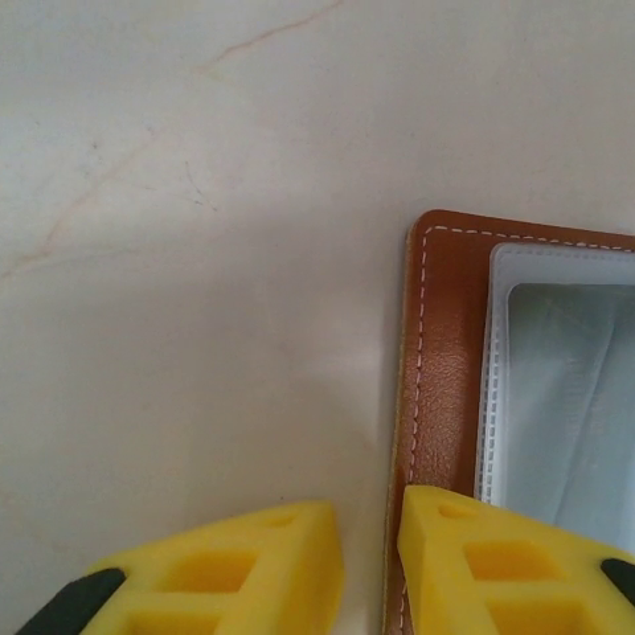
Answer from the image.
Q1. If the gripper moves 30 millimetres in the direction it points, is it still short of the credit cards at pixel (577,384), or not? Answer yes or no.
A1. No

Q2. Where do I need to move, side to side and up and down, to be pointing at the credit cards at pixel (577,384)? (Unit: millimetres)
A2. Right by 41 millimetres, up by 18 millimetres

